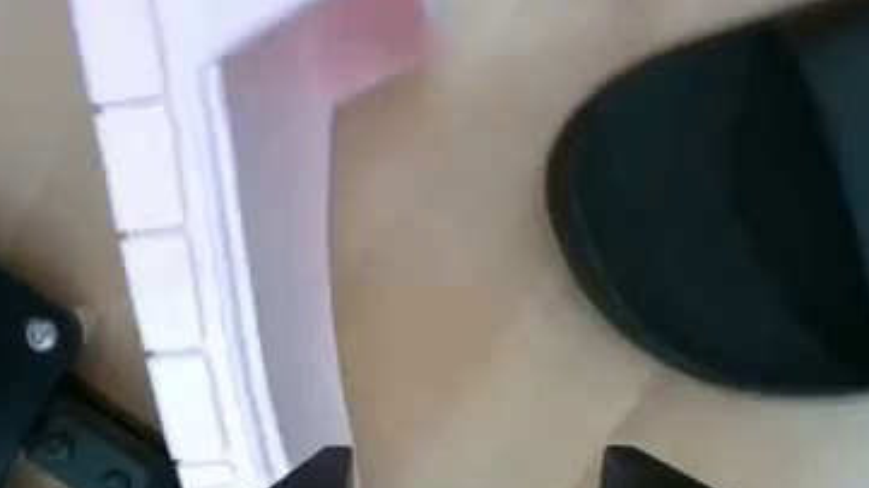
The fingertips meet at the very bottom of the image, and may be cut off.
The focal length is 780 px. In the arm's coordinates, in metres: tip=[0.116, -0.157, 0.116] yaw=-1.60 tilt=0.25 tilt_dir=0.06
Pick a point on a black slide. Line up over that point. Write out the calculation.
Black slide: at (848, 181)
Spot straight below the gripper: (427, 360)
Gap right in the image ≈ 0.092 m
Gap up in the image ≈ 0.048 m
Image right, in the arm's axes = (cos(yaw), sin(yaw)) = (cos(-1.60), sin(-1.60)) = (-0.029, -1.000)
Image up, in the arm's axes = (-sin(yaw), cos(yaw)) = (1.000, -0.029)
Move = gap right · image right + gap up · image up = 0.092 · (-0.029, -1.000) + 0.048 · (1.000, -0.029) = (0.045, -0.093) m
Target = tip + move = (0.116, -0.157) + (0.045, -0.093) = (0.161, -0.250) m
Length of the move = √(0.045² + (-0.093)²) = 0.103 m
Lined up before the move (within 0.02 m)? 0.103 ≥ 0.02, so no
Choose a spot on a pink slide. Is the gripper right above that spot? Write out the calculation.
Pink slide: at (249, 1)
Spot straight below the gripper: (427, 360)
Gap right in the image ≈ -0.034 m
Gap up in the image ≈ 0.076 m
Image right, in the arm's axes = (cos(yaw), sin(yaw)) = (cos(-1.60), sin(-1.60)) = (-0.029, -1.000)
Image up, in the arm's axes = (-sin(yaw), cos(yaw)) = (1.000, -0.029)
Move = gap right · image right + gap up · image up = -0.034 · (-0.029, -1.000) + 0.076 · (1.000, -0.029) = (0.077, 0.032) m
Target = tip + move = (0.116, -0.157) + (0.077, 0.032) = (0.193, -0.125) m
Length of the move = √(0.077² + 0.032²) = 0.083 m
Lined up (within 0.02 m)? 0.083 ≥ 0.02, so no
